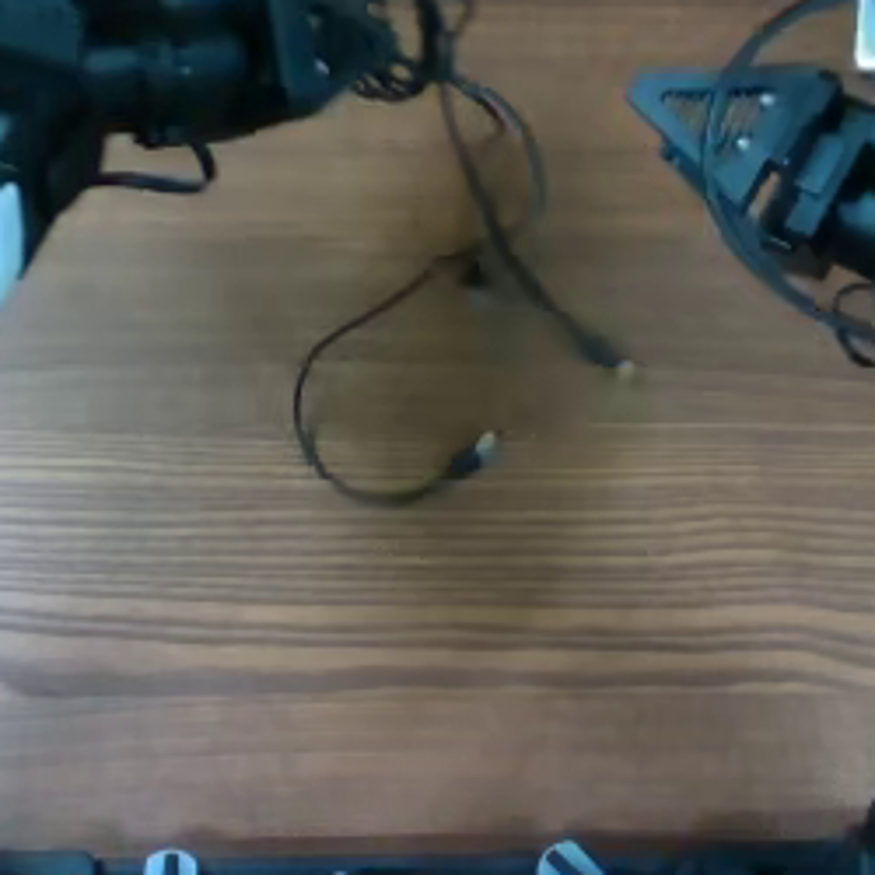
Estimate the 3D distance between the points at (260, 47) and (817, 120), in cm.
23.9
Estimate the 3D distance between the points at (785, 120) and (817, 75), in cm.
2.3
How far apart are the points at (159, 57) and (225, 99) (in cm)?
4.0
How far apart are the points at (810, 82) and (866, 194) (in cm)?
6.0
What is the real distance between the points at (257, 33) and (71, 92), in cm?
12.4
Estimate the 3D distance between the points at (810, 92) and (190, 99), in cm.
26.0
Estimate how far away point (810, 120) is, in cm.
67.0
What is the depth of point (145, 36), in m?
0.649
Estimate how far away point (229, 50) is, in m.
0.671
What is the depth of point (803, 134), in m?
0.670
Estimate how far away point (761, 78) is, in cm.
68.7
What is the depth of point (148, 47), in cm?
64.8
